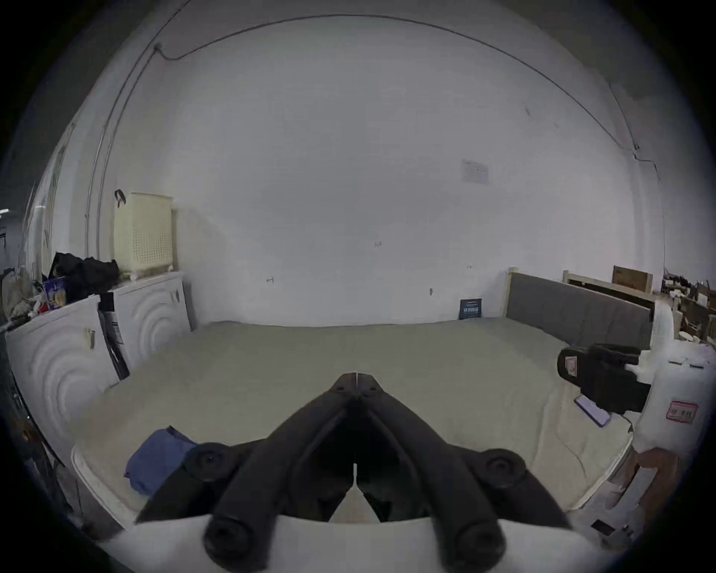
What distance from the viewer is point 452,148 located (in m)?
1.11

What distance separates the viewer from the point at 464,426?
440mm

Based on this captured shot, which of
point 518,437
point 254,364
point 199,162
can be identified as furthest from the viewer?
point 199,162

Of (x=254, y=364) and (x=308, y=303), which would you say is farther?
(x=308, y=303)

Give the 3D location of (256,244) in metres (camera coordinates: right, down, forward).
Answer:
(-0.617, -0.256, 1.165)

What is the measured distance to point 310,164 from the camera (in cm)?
109.6

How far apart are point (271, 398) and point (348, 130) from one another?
4.632 ft

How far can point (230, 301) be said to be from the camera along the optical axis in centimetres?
121.2

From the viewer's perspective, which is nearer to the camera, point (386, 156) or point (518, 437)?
point (518, 437)

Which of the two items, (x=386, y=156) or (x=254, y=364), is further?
(x=386, y=156)

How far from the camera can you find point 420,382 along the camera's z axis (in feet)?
2.17

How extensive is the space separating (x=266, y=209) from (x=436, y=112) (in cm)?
130.8

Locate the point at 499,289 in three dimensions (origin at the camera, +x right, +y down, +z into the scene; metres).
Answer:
(1.010, 0.013, 1.299)

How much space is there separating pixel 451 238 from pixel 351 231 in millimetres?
619

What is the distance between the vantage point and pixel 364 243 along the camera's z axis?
1.20 m

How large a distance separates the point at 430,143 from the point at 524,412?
1.46m

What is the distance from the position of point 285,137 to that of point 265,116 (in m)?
0.25

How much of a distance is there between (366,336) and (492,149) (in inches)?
61.24

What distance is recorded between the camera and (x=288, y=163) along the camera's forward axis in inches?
42.74

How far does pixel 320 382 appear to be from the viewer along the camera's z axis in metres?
0.67

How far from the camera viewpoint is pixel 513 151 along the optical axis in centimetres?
111.1

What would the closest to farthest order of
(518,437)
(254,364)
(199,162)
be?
1. (518,437)
2. (254,364)
3. (199,162)

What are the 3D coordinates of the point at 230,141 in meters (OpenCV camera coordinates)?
(-0.852, -0.970, 1.017)
